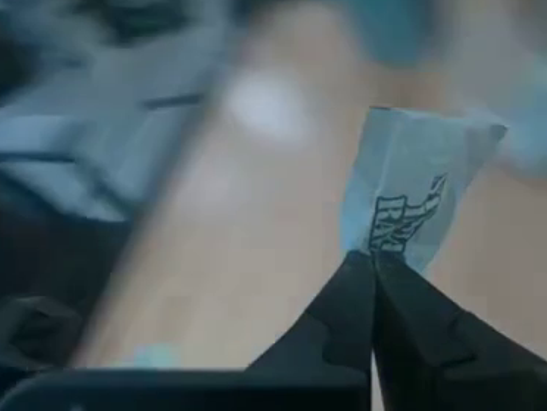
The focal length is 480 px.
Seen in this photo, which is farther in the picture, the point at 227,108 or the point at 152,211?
the point at 227,108

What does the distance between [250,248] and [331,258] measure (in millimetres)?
71

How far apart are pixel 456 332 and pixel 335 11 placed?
1.639 feet

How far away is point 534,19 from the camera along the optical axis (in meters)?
0.344

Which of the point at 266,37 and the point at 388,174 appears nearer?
the point at 388,174

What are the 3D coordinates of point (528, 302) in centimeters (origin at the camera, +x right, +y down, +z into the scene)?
(12.9, 4.9, 22.9)

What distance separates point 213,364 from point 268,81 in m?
0.294

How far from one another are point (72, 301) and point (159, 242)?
0.082 meters

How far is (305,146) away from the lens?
1.304 ft

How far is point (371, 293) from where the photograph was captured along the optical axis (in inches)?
3.29

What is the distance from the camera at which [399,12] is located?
34.9 cm

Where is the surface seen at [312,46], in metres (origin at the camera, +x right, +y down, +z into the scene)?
(0.041, -0.164, 0.491)

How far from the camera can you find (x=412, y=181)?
10.7cm

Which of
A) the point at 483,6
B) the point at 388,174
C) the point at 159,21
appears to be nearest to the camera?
the point at 388,174

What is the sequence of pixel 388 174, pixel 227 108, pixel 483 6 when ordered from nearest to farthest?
pixel 388 174 → pixel 483 6 → pixel 227 108

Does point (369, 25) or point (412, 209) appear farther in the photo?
point (369, 25)

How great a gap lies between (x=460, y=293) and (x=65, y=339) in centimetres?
29.7

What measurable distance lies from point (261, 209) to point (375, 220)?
272 mm

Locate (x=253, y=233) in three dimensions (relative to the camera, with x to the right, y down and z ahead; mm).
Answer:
(-14, 21, 366)

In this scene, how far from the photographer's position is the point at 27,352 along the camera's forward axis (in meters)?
0.363

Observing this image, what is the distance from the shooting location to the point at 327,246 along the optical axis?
12.60 inches

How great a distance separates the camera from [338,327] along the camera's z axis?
0.229 feet

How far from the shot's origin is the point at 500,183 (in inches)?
10.95
